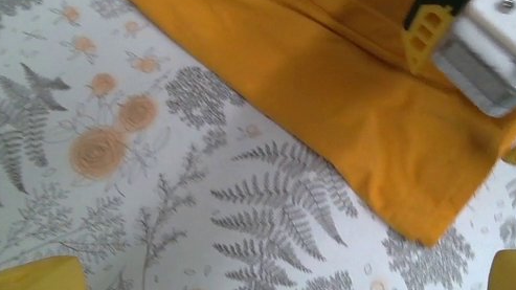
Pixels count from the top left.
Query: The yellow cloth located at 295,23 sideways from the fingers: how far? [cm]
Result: Right: 1.0 cm.
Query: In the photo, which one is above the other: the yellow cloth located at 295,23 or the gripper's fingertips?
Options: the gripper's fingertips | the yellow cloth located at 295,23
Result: the yellow cloth located at 295,23
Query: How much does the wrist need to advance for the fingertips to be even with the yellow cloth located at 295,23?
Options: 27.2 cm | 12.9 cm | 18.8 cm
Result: 27.2 cm
